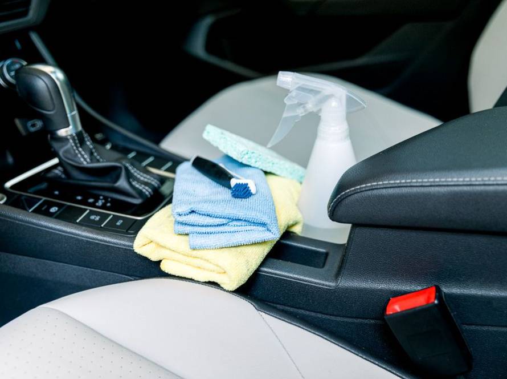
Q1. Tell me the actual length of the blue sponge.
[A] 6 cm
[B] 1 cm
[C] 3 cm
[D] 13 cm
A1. [D] 13 cm

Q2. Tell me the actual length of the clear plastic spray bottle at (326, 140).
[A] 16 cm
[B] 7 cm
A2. [A] 16 cm

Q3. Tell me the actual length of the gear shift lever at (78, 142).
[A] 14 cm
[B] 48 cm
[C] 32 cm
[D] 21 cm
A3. [D] 21 cm

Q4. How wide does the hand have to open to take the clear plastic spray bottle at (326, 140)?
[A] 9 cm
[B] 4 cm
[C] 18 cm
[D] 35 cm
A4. [A] 9 cm

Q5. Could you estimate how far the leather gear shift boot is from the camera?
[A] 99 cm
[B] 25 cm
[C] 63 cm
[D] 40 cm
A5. [A] 99 cm

